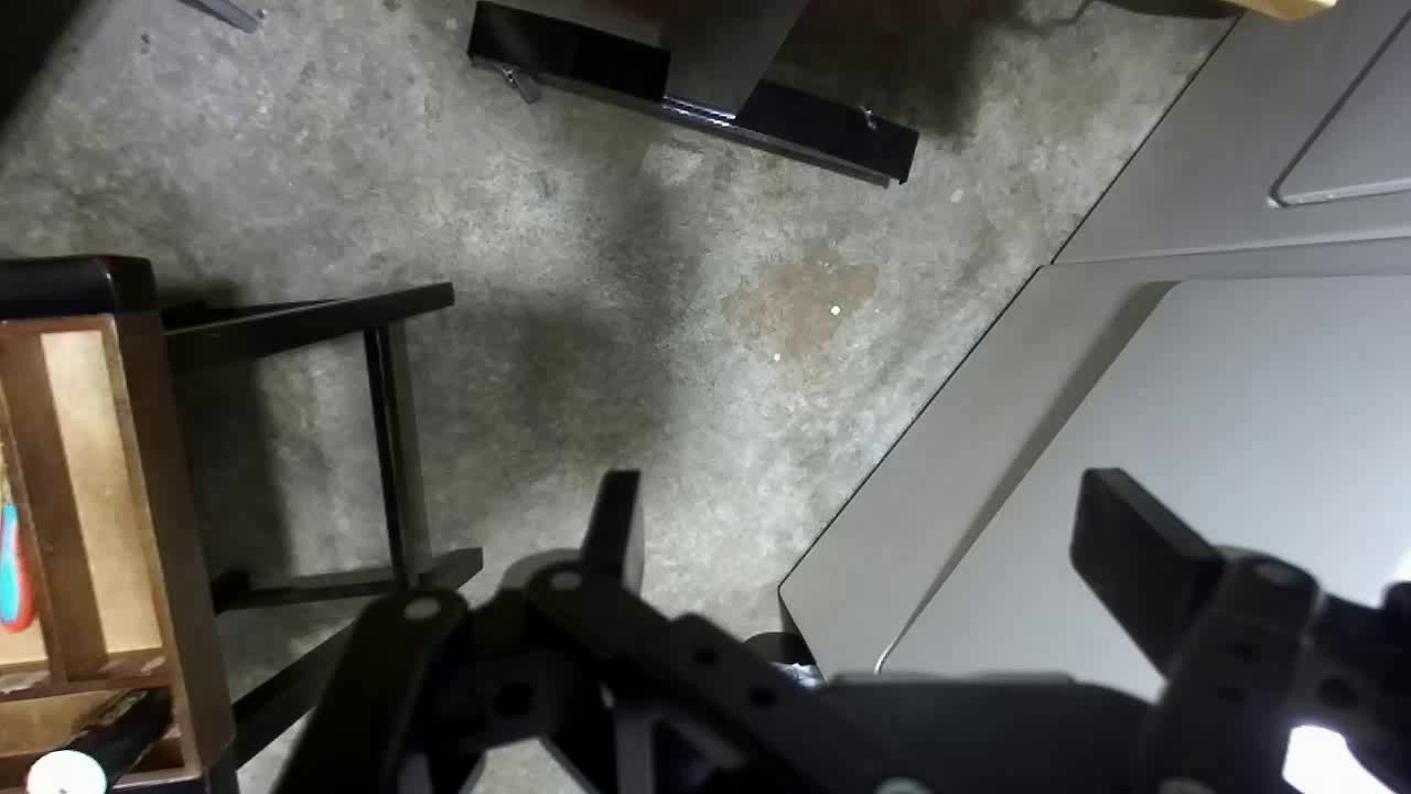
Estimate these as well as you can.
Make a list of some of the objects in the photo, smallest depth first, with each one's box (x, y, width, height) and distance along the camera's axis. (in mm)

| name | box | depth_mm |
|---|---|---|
| black marker | [25, 689, 147, 105] | 506 |
| wooden tray | [0, 314, 233, 480] | 537 |
| red and blue tool | [0, 502, 34, 130] | 539 |
| black metal frame | [164, 283, 319, 485] | 616 |
| gray cabinet | [885, 276, 526, 422] | 669 |
| black metal frame | [467, 0, 451, 186] | 1078 |
| gray cabinet | [780, 239, 631, 435] | 1093 |

